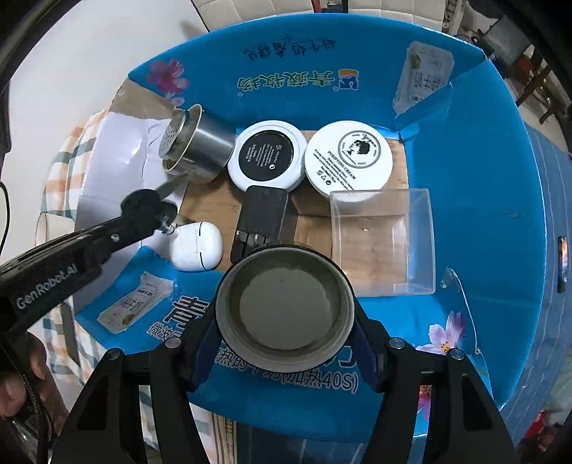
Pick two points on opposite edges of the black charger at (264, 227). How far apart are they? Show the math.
True size ≈ 3.1 cm
Edges: (237, 221), (281, 232)
Size in pixels = √((281 - 237)² + (232 - 221)²) = 45 px
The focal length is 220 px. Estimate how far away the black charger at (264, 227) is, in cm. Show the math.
Distance from the camera = focal length · true size / size in pixels = 220 · 3.1 / 45 = 15.2 cm
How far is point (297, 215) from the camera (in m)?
0.185
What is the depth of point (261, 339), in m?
0.095
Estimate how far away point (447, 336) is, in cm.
10.6
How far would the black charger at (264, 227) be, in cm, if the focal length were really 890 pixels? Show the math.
Distance from the camera = focal length · true size / size in pixels = 890 · 3.1 / 45 = 61.3 cm
